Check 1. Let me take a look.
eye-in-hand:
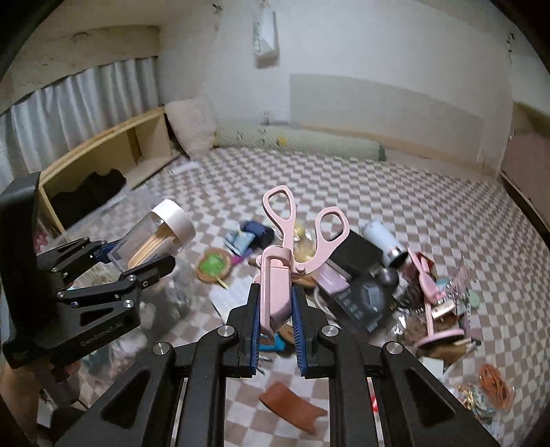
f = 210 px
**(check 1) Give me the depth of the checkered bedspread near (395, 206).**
64.3 cm

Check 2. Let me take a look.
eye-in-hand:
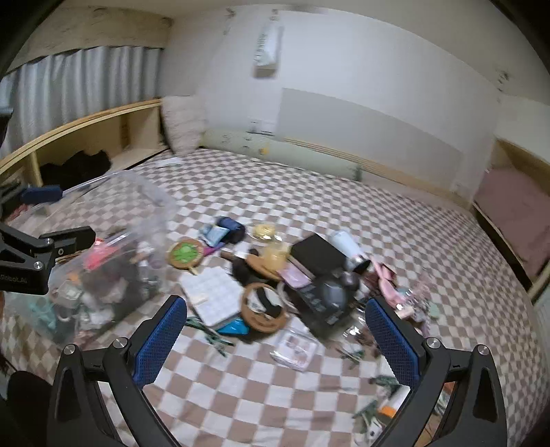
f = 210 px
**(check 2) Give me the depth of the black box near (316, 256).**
49.4 cm

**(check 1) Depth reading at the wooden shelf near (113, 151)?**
80.2 cm

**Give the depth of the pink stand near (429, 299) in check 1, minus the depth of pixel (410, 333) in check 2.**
25.2 cm

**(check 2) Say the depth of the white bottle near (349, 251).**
52.2 cm

